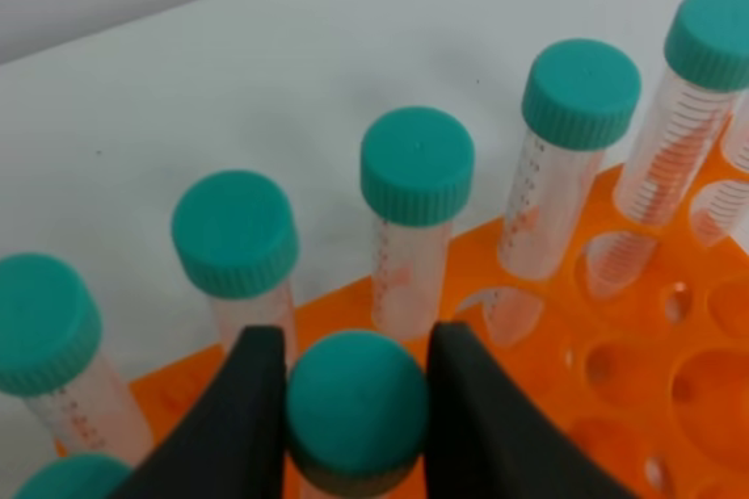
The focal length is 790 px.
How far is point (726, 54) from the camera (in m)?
0.155
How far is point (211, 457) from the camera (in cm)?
8.0
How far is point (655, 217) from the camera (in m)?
0.201
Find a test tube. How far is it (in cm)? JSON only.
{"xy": [356, 410], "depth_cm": 10.7}
